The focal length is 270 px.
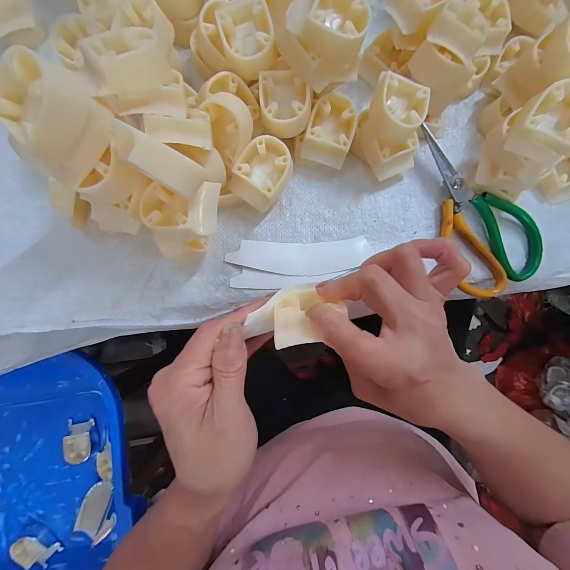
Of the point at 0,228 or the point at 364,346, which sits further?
the point at 0,228

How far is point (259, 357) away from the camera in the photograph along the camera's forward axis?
363 millimetres

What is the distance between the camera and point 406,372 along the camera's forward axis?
5.48 inches

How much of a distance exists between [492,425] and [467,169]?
0.260 m

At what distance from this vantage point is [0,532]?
470mm

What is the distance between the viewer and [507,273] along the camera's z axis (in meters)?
0.287

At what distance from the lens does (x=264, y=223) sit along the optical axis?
0.947 ft

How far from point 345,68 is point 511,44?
0.215 metres

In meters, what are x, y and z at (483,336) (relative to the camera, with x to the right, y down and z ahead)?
(0.715, 0.185, 0.987)

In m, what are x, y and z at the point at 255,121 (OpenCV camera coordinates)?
(-0.029, -0.165, 0.277)

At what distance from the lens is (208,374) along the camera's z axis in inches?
6.18

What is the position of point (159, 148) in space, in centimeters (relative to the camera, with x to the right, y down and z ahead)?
(-7.6, -8.2, 16.5)

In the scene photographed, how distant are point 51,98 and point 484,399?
1.078 feet

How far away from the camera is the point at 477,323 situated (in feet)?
3.235

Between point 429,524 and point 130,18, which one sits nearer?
point 429,524

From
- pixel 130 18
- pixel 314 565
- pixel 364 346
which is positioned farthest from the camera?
pixel 130 18

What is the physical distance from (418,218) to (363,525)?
0.905 ft

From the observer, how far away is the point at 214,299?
27.9 centimetres

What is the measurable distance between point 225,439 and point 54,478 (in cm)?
56.4

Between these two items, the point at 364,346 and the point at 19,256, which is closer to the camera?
the point at 364,346

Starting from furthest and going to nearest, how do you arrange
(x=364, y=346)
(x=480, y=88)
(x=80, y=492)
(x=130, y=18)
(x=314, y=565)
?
(x=80, y=492), (x=480, y=88), (x=130, y=18), (x=314, y=565), (x=364, y=346)

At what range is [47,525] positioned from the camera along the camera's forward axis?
0.475 metres

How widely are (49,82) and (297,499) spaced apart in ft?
1.094
